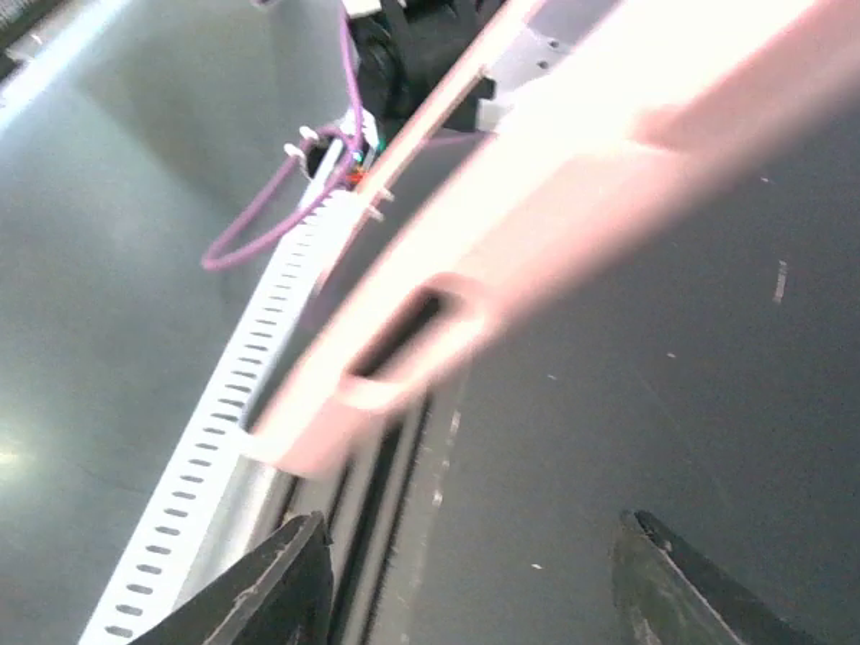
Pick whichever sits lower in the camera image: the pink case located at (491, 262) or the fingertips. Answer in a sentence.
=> The fingertips are lower in the camera image.
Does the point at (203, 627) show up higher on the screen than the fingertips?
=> No.
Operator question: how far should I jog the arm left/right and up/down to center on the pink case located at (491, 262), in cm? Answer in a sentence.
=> The in-plane displacement between the gripper axis and the pink case amounts to 0.1 cm right and 5.7 cm up.
